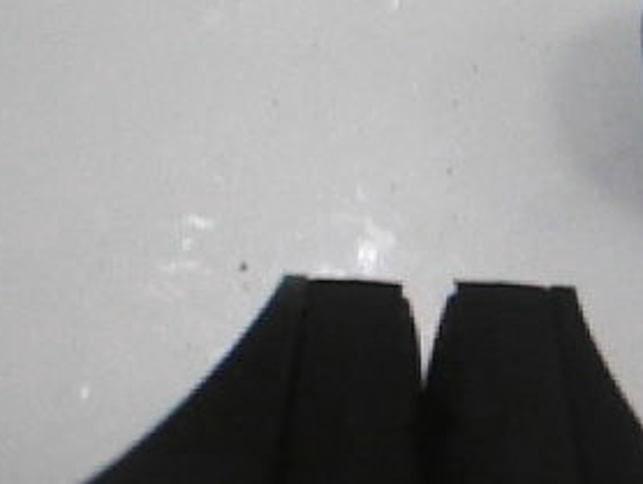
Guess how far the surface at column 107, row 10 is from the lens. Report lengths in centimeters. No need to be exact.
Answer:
52 centimeters or so.
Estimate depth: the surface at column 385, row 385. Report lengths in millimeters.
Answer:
It's 99 millimeters away.
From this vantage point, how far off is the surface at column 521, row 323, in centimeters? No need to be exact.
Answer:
Maybe 11 centimeters.
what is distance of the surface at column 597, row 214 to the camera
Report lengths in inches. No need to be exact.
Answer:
17 inches from the camera.
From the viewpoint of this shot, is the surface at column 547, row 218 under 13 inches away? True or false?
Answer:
False
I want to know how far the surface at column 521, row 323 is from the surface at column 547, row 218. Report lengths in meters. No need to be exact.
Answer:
My estimate is 0.33 meters.
